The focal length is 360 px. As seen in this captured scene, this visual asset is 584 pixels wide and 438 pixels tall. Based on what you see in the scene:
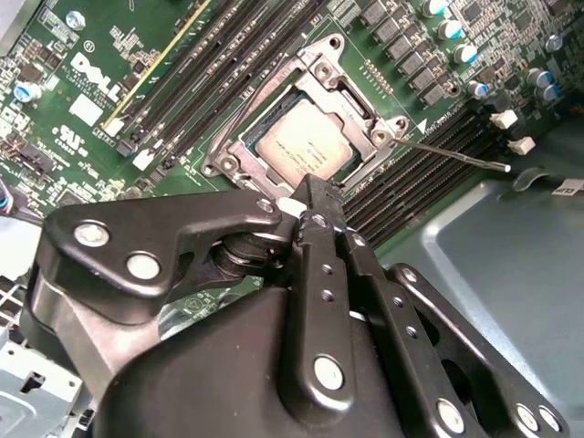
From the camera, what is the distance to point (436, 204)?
223mm

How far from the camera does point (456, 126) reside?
19.7 centimetres

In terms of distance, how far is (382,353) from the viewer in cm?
8.2

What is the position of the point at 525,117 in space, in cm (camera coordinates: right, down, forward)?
(13.1, -5.6, 20.0)

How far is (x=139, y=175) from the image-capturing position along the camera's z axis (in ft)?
0.680

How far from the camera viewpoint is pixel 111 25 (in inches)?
6.73

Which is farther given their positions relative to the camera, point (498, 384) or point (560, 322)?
point (560, 322)

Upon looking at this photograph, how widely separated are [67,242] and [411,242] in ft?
0.663

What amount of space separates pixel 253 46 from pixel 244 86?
0.020 m

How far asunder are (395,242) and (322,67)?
11.8 cm

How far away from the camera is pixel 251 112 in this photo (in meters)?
0.192

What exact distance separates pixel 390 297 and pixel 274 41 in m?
0.139

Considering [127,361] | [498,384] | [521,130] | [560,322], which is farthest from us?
[521,130]

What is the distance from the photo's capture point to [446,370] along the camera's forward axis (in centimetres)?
10.4

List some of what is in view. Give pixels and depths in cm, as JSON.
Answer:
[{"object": "cpu cover", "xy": [350, 95], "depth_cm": 18.8}, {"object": "thin metal lever", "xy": [456, 156], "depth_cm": 15.6}]

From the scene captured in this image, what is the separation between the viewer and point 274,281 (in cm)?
11.6

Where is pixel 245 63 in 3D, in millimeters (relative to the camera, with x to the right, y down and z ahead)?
(-22, -77, 180)

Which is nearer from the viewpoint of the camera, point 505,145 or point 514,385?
point 514,385
